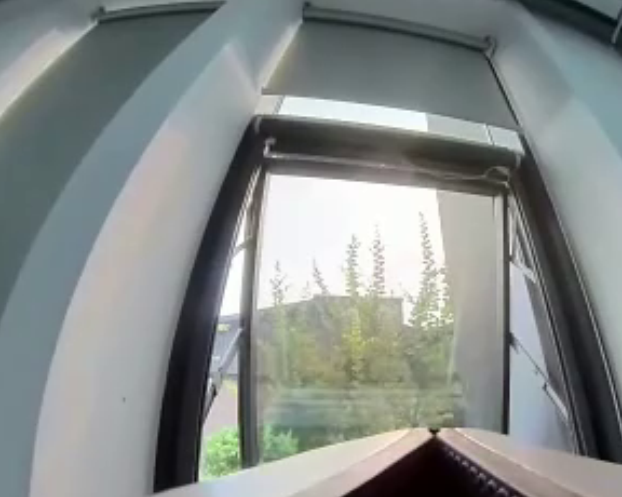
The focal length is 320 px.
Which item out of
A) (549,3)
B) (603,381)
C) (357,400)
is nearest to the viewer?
(603,381)

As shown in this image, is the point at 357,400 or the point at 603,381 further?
the point at 357,400

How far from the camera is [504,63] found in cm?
96.9

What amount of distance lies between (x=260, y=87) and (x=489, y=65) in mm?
836

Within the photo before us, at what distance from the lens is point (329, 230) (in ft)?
2.870

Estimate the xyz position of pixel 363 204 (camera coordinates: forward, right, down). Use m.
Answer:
(0.883, 0.138, -0.121)

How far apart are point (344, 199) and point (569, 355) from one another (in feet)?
2.194

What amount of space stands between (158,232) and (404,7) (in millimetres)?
1179

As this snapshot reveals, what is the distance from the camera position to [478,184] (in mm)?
814

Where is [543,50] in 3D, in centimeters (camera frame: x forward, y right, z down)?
(69.7, 60.8, -59.9)

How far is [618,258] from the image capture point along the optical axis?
411 mm

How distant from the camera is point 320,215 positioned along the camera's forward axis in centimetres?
88.5

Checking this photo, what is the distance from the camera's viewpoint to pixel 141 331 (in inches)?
16.96

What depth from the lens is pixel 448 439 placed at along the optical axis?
3.45 inches

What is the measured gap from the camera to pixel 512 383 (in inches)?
27.33

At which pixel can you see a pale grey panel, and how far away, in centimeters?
(391, 72), 93.6 centimeters

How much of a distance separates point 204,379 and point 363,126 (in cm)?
65.7

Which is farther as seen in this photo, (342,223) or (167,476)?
(342,223)
